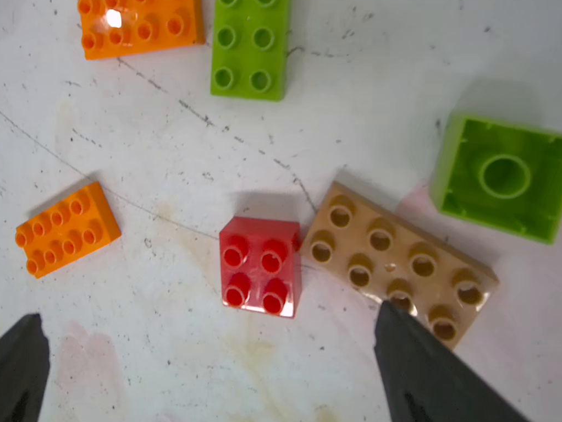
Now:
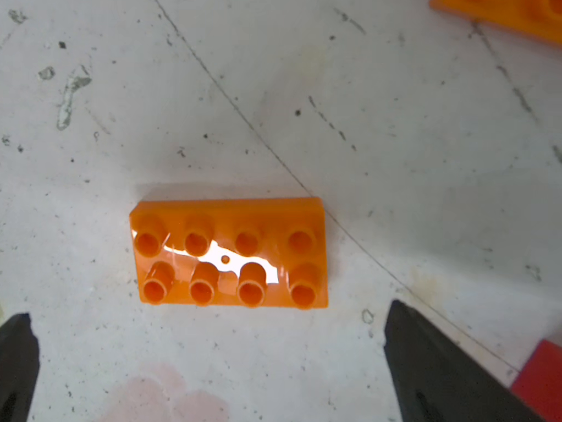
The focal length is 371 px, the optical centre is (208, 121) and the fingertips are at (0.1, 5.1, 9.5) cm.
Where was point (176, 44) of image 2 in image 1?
[15, 130]
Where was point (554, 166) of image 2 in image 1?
[185, 111]
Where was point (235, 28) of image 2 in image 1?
[33, 110]
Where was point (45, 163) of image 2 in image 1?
out of view
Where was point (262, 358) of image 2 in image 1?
[112, 295]
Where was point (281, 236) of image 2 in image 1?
[83, 207]
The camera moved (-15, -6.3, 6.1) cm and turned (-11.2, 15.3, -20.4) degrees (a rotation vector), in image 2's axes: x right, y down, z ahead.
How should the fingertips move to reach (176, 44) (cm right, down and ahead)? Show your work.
Match in image 1: (15, 130)
Lens distortion: small
Corrected for the turn = (15, 130) rotated by (11.2, -15.3, 20.4) degrees = (-118, -54)
Disparity in x = -118 − 176 = -294 px
Pixels from centre = -118 − 208 = -326 px
Depth = (focal length × move right − pixels from centre × move ahead) ÷ disparity = (371 × (-15) − (-326) × 6.1) ÷ (-294) = (-5565 − (-1988.6)) ÷ (-294) = -3576.4 ÷ (-294) = 12.2 cm
Right of the camera = (x − centre x) × depth ÷ focal length = (176 − 208) × 12.2 ÷ 371 = -1.1 cm
Down from the camera = (y − centre y) × depth ÷ focal length = (44 − 121) × 12.2 ÷ 371 = -2.5 cm
Offset = (right, down, depth) − fingertips = (-1.1, -2.5, 12.2) − (0.1, 5.1, 9.5) = (-1.2, -7.6, 2.7) cm
Would closing now pinch that exact spot? no
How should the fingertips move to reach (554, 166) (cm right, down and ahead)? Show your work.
Match in image 1: (185, 111)
Lens distortion: small
Corrected for the turn = (185, 111) rotated by (11.2, -15.3, 20.4) degrees = (100, 9)
Disparity in x = 100 − 554 = -454 px
Pixels from centre = 100 − 208 = -108 px
Depth = (focal length × move right − pixels from centre × move ahead) ÷ disparity = (371 × (-15) − (-108) × 6.1) ÷ (-454) = (-5565 − (-658.8)) ÷ (-454) = -4906.2 ÷ (-454) = 10.8 cm
Right of the camera = (x − centre x) × depth ÷ focal length = (554 − 208) × 10.8 ÷ 371 = 10.1 cm
Down from the camera = (y − centre y) × depth ÷ focal length = (166 − 121) × 10.8 ÷ 371 = 1.3 cm
Offset = (right, down, depth) − fingertips = (10.1, 1.3, 10.8) − (0.1, 5.1, 9.5) = (10.0, -3.8, 1.3) cm
Would closing now pinch that exact spot? no
